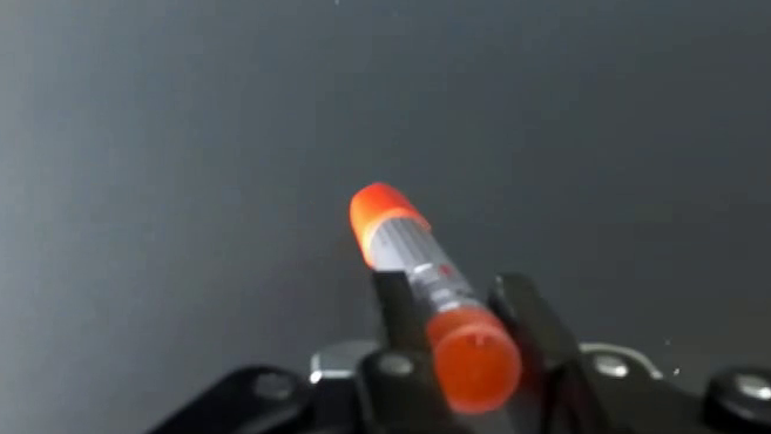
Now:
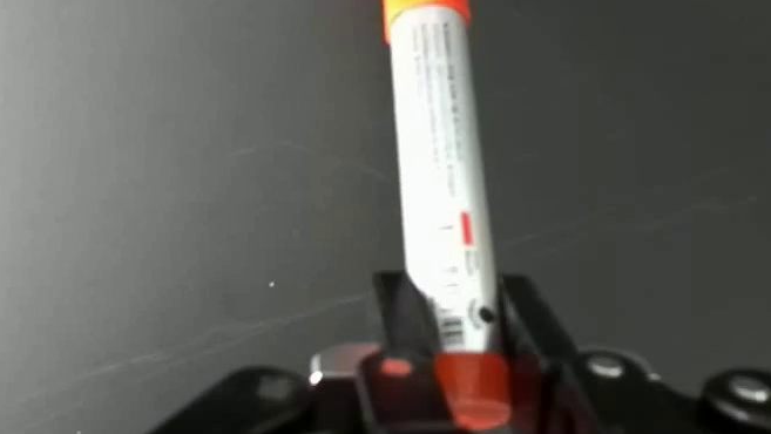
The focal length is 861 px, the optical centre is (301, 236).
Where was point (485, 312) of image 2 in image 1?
moved
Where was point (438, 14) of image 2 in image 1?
out of view
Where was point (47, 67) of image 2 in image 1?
out of view
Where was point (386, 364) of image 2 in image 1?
on the gripper
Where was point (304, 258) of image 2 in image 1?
out of view
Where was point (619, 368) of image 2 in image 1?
on the gripper
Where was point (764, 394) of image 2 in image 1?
on the gripper
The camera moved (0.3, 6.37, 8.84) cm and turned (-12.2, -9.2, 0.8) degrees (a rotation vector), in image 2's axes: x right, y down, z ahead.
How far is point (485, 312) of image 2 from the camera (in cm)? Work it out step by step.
Same point in image 1: it moved, so can't triangulate
Estimated depth ≈ 15.6 cm
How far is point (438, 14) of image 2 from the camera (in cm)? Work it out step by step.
Same point in image 1: out of view, so can't triangulate
Estimated depth ≈ 18.7 cm
